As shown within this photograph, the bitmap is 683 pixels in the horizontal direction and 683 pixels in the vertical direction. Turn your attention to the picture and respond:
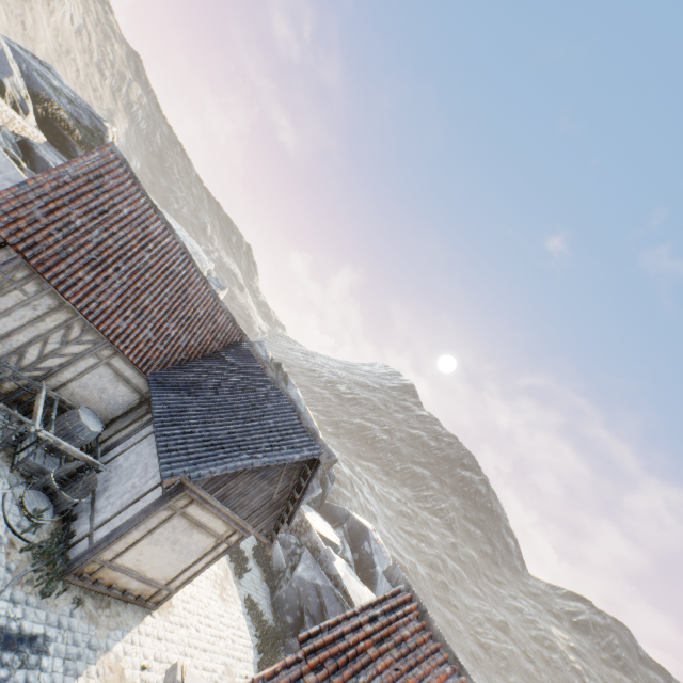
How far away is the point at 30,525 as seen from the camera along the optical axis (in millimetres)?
7375

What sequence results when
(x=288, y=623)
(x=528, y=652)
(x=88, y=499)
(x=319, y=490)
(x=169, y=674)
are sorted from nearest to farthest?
(x=169, y=674) → (x=88, y=499) → (x=288, y=623) → (x=319, y=490) → (x=528, y=652)

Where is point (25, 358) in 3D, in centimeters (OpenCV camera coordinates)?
(-806, 42, 870)

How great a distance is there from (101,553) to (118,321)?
225 inches

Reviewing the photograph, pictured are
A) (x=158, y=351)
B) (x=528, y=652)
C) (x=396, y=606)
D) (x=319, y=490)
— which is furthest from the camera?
(x=528, y=652)

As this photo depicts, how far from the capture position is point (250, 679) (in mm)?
5043

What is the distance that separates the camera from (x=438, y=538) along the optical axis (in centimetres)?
7162

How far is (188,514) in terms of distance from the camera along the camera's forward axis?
824cm

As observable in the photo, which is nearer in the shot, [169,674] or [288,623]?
[169,674]

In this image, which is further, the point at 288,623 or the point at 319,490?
the point at 319,490

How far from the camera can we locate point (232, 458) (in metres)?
8.13

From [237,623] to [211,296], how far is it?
39.5ft

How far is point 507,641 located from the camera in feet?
180

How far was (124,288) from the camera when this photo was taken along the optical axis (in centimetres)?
989

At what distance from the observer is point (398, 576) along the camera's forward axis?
7.26m

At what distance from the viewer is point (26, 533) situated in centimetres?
718

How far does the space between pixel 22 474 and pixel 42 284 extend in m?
4.49

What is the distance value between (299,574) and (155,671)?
33.5 ft

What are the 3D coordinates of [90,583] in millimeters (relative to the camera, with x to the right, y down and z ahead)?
(-5632, 5416, 7652)

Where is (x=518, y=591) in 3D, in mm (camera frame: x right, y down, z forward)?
(40308, 57114, 77938)

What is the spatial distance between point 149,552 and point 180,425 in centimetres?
300

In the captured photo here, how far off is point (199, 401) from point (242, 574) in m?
9.89

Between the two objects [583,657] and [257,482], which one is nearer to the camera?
[257,482]
